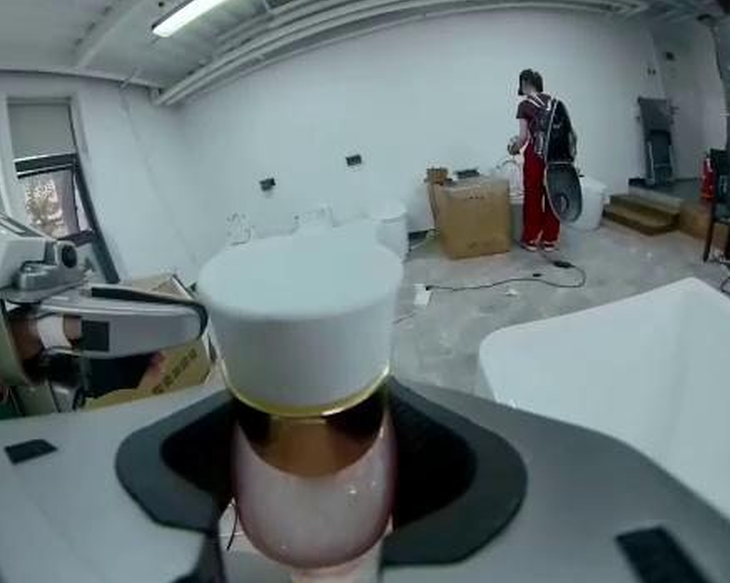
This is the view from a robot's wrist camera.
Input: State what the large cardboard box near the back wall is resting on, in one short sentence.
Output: The large cardboard box is on the floor.
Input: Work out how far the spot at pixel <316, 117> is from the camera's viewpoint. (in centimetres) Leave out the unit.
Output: 236
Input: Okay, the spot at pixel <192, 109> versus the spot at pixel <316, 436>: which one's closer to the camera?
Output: spot at pixel <316, 436>
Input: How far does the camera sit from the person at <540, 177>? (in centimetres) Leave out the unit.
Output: 167
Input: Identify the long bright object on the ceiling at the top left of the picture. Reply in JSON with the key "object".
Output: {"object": "ceiling light"}
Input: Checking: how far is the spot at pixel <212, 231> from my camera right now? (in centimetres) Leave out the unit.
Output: 301
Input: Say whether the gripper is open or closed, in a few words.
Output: Partly open, around an object
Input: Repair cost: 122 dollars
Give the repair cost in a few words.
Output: 122 dollars
